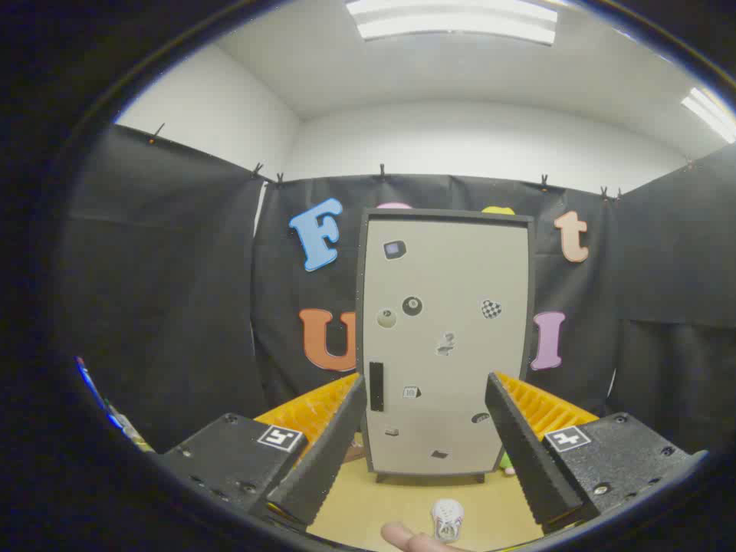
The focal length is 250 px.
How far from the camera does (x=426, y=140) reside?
123.7 cm

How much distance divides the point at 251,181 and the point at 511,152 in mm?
1437

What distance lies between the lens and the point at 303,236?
3.617ft

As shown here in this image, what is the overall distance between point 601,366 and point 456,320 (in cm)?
100.2

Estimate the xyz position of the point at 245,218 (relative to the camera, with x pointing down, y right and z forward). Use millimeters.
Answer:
(-310, -605, 1054)

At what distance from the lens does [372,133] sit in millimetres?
1358

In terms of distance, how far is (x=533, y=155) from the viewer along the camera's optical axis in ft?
3.397

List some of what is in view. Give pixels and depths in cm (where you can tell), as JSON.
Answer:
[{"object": "shoe cabinet", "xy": [446, 338], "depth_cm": 48.6}, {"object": "small white shoe", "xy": [448, 519]}, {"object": "dark handle", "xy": [376, 386], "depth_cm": 51.3}]

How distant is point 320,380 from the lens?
99.3 centimetres

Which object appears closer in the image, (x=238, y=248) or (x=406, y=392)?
(x=406, y=392)

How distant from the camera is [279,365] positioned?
1.020m

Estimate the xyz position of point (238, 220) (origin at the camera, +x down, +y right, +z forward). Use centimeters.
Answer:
(-29.1, -62.5, 102.0)

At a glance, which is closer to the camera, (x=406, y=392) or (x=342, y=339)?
(x=406, y=392)

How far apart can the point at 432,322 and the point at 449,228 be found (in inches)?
9.22

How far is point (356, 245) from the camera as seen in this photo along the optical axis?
1.044 meters

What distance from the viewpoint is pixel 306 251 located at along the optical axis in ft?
3.580

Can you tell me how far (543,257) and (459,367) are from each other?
0.756 metres

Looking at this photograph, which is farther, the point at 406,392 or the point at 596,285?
the point at 596,285
